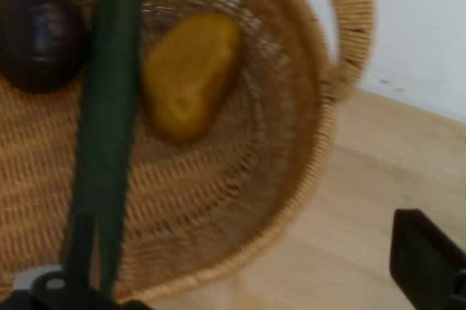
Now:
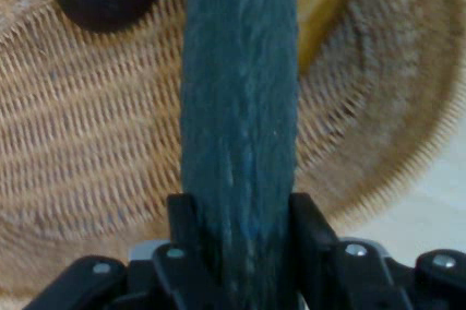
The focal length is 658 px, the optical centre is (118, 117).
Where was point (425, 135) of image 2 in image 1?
[291, 192]
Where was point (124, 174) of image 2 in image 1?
[54, 220]
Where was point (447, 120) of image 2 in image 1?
[308, 179]
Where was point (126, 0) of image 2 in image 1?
[53, 69]
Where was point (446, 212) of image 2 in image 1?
[323, 252]
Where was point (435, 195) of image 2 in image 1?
[314, 238]
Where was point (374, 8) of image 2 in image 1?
[265, 77]
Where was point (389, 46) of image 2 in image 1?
[275, 110]
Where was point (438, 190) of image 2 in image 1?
[316, 233]
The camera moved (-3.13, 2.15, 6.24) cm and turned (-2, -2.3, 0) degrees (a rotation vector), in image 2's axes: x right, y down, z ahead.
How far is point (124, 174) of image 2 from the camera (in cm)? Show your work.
In image 1: (54, 220)
Lens distortion: small
With the camera's turn undone = (54, 220) rotated by (2, 2.3, 0) degrees = (81, 196)
Shift in x = 81 - 124 = -43 px
Pixels from centre = 81 - 118 = -37 px
Depth = (focal length * move right - pixels from centre * move ahead) / shift = (658 * (-3.13) - (-37) * 6.24) / (-43) = (-2059.54 - (-230.88)) / (-43) = -1828.66 / (-43) = 42.5 cm
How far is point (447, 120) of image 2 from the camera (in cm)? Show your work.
In image 1: (308, 179)
Lens distortion: small
With the camera's turn undone = (308, 179) rotated by (2, 2.3, 0) degrees = (336, 157)
Shift in x = 336 - 447 = -111 px
Pixels from centre = 336 - 118 = 218 px
Depth = (focal length * move right - pixels from centre * move ahead) / shift = (658 * (-3.13) - 218 * 6.24) / (-111) = (-2059.54 - 1360.32) / (-111) = -3419.86 / (-111) = 30.8 cm
